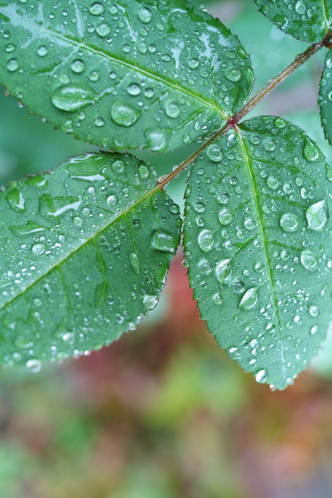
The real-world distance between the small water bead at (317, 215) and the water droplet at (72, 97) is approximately 4 cm.
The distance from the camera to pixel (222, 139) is 9 cm.
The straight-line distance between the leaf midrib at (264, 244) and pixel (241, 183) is 1 cm.
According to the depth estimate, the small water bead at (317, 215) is 9 cm from the camera.
